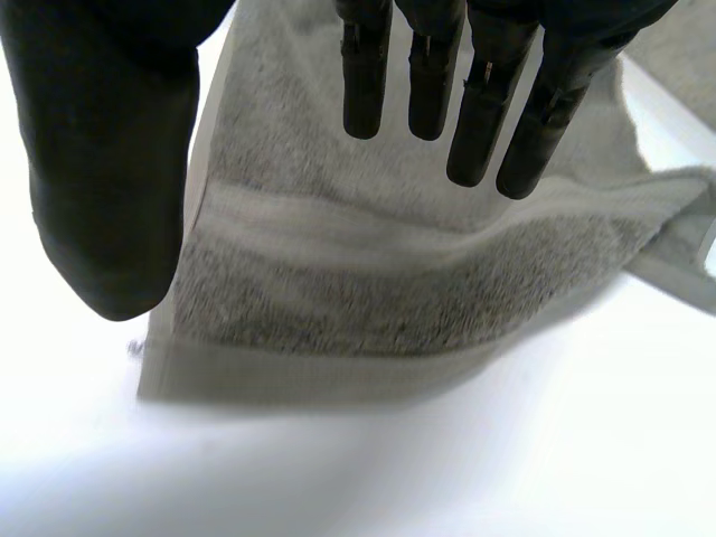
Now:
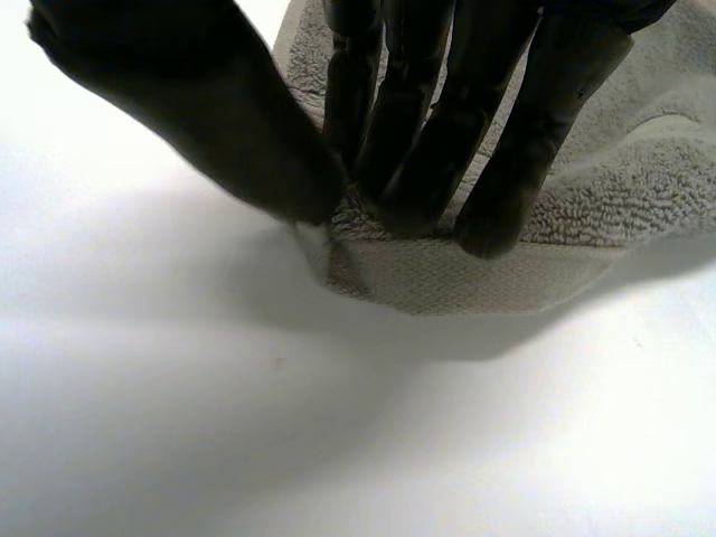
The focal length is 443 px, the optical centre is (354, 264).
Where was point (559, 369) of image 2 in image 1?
[453, 417]
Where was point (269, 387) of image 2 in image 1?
[198, 473]
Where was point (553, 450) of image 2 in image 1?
[444, 491]
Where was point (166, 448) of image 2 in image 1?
out of view
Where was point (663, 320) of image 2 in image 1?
[549, 356]
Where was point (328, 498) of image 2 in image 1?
out of view
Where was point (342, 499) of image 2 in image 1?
out of view
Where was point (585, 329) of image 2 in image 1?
[478, 376]
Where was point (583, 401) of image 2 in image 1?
[473, 443]
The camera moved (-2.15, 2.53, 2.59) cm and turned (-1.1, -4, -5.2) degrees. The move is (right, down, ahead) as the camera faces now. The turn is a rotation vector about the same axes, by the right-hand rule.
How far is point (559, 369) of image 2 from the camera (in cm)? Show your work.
Match in image 1: (453, 417)
Lens distortion: small
With the camera's turn undone = (453, 417) rotated by (1.1, 4, 5.2) degrees = (471, 420)
Shift in x = 471 − 559 = -88 px
Pixels from centre = 471 − 354 = 117 px
Depth = (focal length × move right − pixels from centre × move ahead) / shift = (443 × (-2.15) − 117 × 2.59) / (-88) = (-952.45 − 303.03) / (-88) = -1255.48 / (-88) = 14.3 cm
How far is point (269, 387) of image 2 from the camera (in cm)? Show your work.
Match in image 1: (198, 473)
Lens distortion: small
With the camera's turn undone = (198, 473) rotated by (1.1, 4, 5.2) degrees = (216, 445)
Shift in y = 445 − 387 = 58 px
Pixels from centre = 445 − 264 = 181 px
Depth = (focal length × move down − pixels from centre × move ahead) / shift = (443 × 2.53 − 181 × 2.59) / 58 = (1120.79 − 468.79) / 58 = 652 / 58 = 11.2 cm
